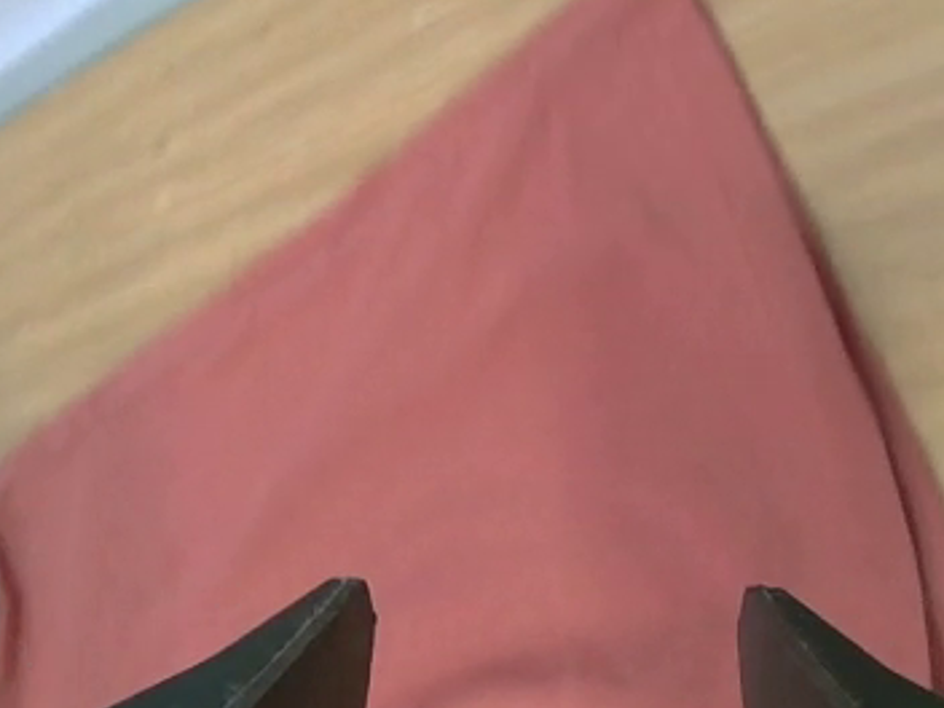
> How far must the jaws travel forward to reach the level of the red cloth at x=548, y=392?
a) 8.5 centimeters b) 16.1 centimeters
b)
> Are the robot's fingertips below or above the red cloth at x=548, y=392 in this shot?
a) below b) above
a)
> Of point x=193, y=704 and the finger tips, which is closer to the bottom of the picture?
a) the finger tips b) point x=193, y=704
b)
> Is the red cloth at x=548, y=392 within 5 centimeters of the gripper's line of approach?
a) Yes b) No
b)
